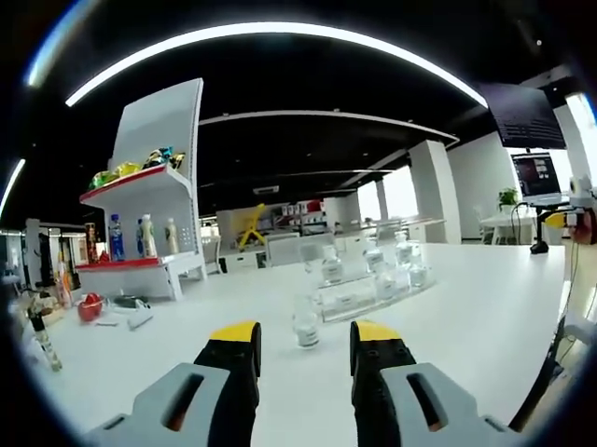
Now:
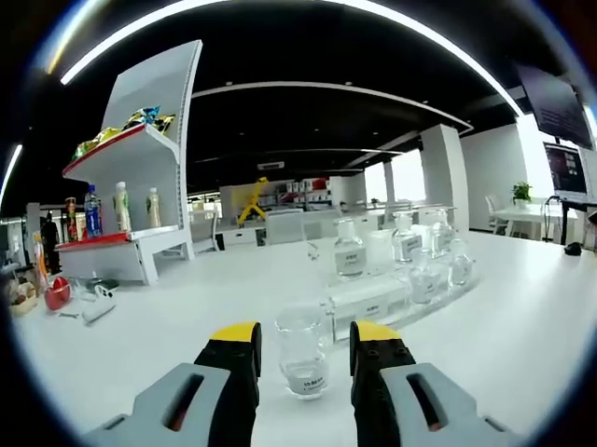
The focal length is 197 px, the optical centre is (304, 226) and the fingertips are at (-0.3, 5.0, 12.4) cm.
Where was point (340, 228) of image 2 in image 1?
[326, 252]
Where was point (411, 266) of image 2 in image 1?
[375, 276]
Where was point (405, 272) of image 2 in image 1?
[371, 279]
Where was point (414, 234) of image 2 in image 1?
[378, 252]
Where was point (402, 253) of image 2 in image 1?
[369, 267]
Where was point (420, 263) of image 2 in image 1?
[381, 272]
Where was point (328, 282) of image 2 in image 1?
[320, 286]
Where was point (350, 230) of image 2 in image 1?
[332, 253]
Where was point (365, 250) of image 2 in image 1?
[343, 266]
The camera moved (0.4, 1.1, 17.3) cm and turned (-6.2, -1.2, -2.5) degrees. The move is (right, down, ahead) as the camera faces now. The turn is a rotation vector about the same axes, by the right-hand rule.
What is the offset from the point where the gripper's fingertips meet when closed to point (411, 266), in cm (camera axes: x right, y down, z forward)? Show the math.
In image 1: (375, 276)
Lens distortion: too large to triangulate
Depth ≈ 27.8 cm
Right of the camera ≈ 17.2 cm
Down from the camera ≈ 6.4 cm
From the fingertips = (right, down, depth) - fingertips = (17.2, 6.4, 27.8) - (-0.3, 5.0, 12.4) = (17.5, 1.4, 15.4) cm
Would closing now pinch that exact spot? no
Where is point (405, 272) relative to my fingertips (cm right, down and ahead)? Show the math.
In image 1: (371, 279)
Lens distortion: too large to triangulate
Depth ≈ 27.3 cm
Right of the camera ≈ 15.7 cm
Down from the camera ≈ 7.1 cm
From the fingertips = (right, down, depth) - fingertips = (15.7, 7.1, 27.3) - (-0.3, 5.0, 12.4) = (16.0, 2.1, 14.9) cm
Would closing now pinch that exact spot? no
